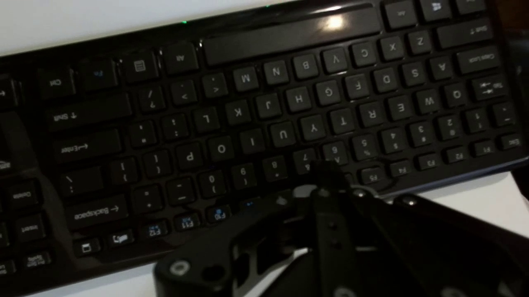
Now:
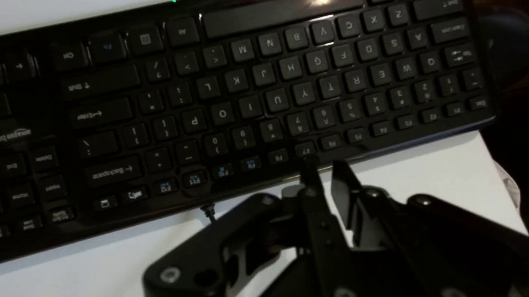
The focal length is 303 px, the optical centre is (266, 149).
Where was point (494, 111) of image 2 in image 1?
[527, 152]
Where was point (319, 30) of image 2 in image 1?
[331, 58]
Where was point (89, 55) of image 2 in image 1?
[77, 82]
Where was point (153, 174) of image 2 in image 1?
[141, 215]
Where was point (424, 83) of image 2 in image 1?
[448, 118]
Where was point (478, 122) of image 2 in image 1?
[510, 162]
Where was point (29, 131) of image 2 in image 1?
[9, 164]
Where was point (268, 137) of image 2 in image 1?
[271, 176]
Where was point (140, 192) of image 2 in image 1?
[126, 235]
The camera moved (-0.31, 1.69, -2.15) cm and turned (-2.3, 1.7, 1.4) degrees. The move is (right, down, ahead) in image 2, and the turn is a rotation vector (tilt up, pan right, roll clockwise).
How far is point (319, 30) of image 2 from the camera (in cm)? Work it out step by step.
In image 1: (331, 58)
Lens distortion: small
Corrected for the turn = (331, 58) rotated by (2.3, -1.7, -1.4) degrees = (320, 44)
Disparity in y = 44 - 30 = 14 px
Pixels from centre = 44 - 149 = -105 px
Depth = (focal length * move down - pixels from centre * move ahead) / disparity = (303 * 1.69 - (-105) * (-2.15)) / 14 = (512.07 - 225.75) / 14 = 286.32 / 14 = 20.5 cm
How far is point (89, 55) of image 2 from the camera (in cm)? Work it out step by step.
In image 1: (77, 82)
Lens distortion: small
Corrected for the turn = (77, 82) rotated by (2.3, -1.7, -1.4) degrees = (61, 73)
Disparity in x = 61 - 89 = -28 px
Pixels from centre = 61 - 266 = -205 px
Depth = (focal length * move right - pixels from centre * move ahead) / disparity = (303 * (-0.31) - (-205) * (-2.15)) / (-28) = (-93.93 - 440.75) / (-28) = -534.68 / (-28) = 19.1 cm
